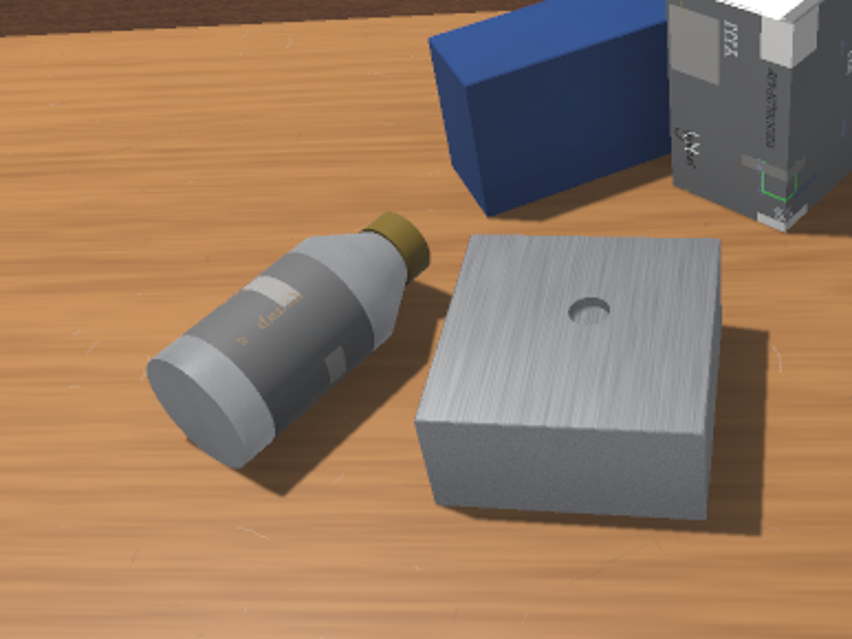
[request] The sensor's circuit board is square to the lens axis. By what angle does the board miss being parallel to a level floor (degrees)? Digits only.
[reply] 49
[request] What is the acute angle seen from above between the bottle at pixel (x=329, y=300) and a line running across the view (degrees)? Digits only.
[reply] 49
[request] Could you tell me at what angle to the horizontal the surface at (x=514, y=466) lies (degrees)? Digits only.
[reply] 90
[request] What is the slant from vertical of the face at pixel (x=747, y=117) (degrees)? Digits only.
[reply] 0
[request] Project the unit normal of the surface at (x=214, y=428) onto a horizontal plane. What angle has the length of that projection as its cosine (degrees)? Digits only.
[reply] 0
